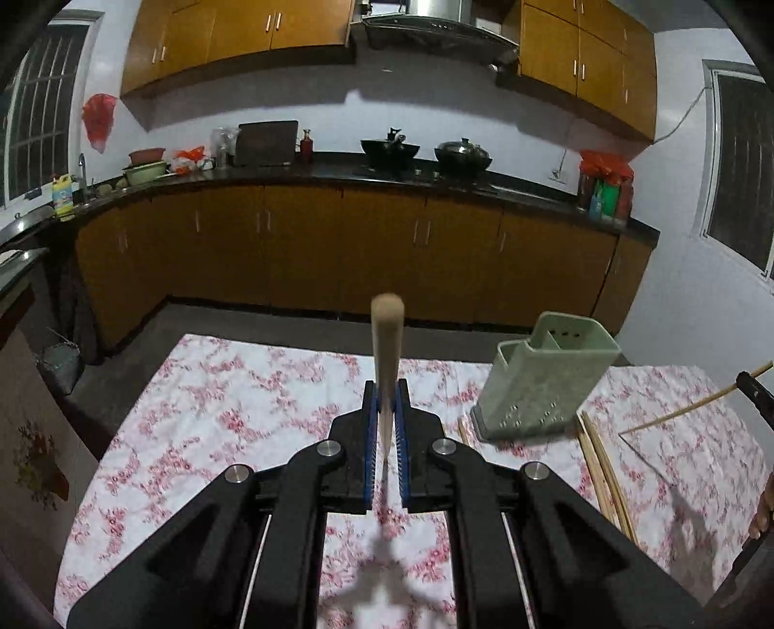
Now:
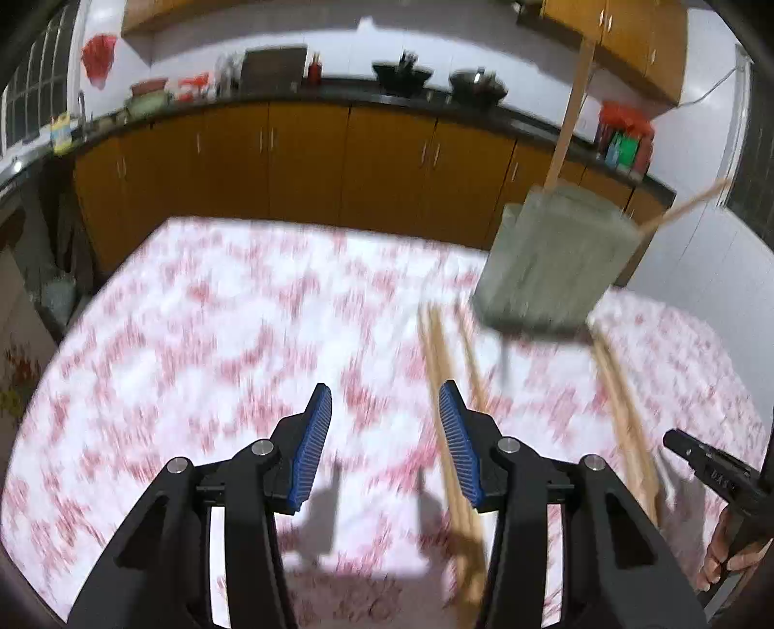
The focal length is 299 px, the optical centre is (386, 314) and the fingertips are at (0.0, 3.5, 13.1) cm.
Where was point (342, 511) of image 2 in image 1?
[378, 592]
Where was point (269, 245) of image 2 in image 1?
[288, 370]
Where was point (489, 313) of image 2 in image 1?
[487, 429]
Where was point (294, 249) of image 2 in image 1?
[312, 375]
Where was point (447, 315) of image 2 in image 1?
[451, 433]
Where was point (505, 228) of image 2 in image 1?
[500, 363]
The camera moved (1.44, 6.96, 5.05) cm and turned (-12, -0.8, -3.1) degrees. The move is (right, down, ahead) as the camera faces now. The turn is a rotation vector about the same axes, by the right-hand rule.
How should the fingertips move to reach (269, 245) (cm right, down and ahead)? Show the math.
In image 1: (288, 370)
Lens distortion: too large to triangulate
Estimated depth ≈ 32.9 cm
Right of the camera ≈ -13.8 cm
Down from the camera ≈ -8.1 cm
From the fingertips = (right, down, depth) - fingertips = (-13.8, -8.1, 32.9) - (0.0, 3.5, 13.1) = (-13.8, -11.6, 19.8) cm
Between the fingers? no
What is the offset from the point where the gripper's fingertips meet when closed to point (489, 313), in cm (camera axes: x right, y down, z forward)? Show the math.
In image 1: (487, 429)
Lens distortion: too large to triangulate
Estimated depth ≈ 26.8 cm
Right of the camera ≈ 9.6 cm
Down from the camera ≈ 0.0 cm
From the fingertips = (right, down, depth) - fingertips = (9.6, 0.0, 26.8) - (0.0, 3.5, 13.1) = (9.6, -3.5, 13.7) cm
Between the fingers? no
